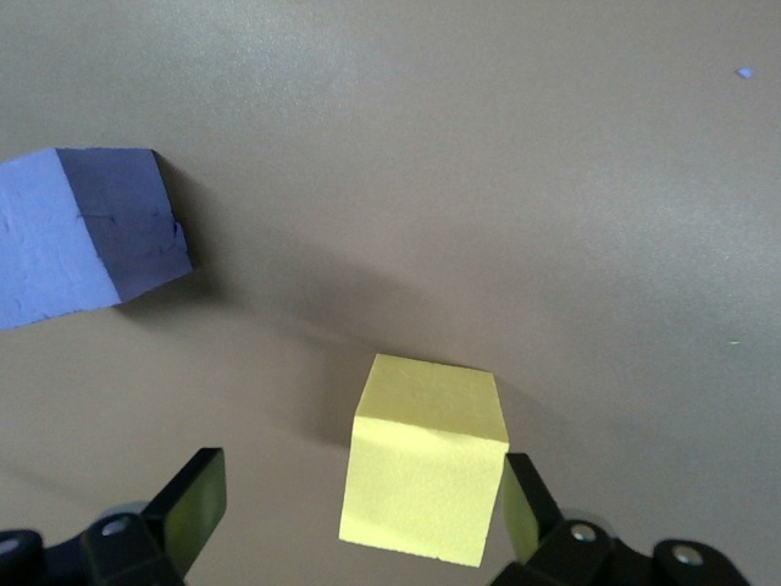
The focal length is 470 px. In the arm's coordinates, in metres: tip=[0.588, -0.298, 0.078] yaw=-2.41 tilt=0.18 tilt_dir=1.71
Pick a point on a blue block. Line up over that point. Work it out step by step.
Blue block: at (90, 232)
Spot straight below the gripper: (373, 446)
Gap right in the picture ≈ -0.108 m
Gap up in the picture ≈ 0.083 m
Picture right, in the arm's axes = (cos(yaw), sin(yaw)) = (cos(-2.41), sin(-2.41)) = (-0.744, -0.668)
Picture up, in the arm's axes = (-sin(yaw), cos(yaw)) = (0.668, -0.744)
Move = gap right · picture right + gap up · picture up = -0.108 · (-0.744, -0.668) + 0.083 · (0.668, -0.744) = (0.136, 0.010) m
New position = tip + move = (0.588, -0.298) + (0.136, 0.010) = (0.724, -0.288) m
Distance to move = √(0.136² + 0.010²) = 0.136 m
Lined up before the move (within 0.02 m)? 0.136 ≥ 0.02, so no
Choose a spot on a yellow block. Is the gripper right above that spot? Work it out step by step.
Yellow block: at (430, 446)
Spot straight below the gripper: (373, 446)
Gap right in the picture ≈ 0.023 m
Gap up in the picture ≈ 0.001 m
Picture right, in the arm's axes = (cos(yaw), sin(yaw)) = (cos(-2.41), sin(-2.41)) = (-0.744, -0.668)
Picture up, in the arm's axes = (-sin(yaw), cos(yaw)) = (0.668, -0.744)
Move = gap right · picture right + gap up · picture up = 0.023 · (-0.744, -0.668) + 0.001 · (0.668, -0.744) = (-0.016, -0.016) m
New position = tip + move = (0.588, -0.298) + (-0.016, -0.016) = (0.572, -0.314) m
Distance to move = √((-0.016)² + (-0.016)²) = 0.023 m
Lined up (within 0.02 m)? 0.023 ≥ 0.02, so no
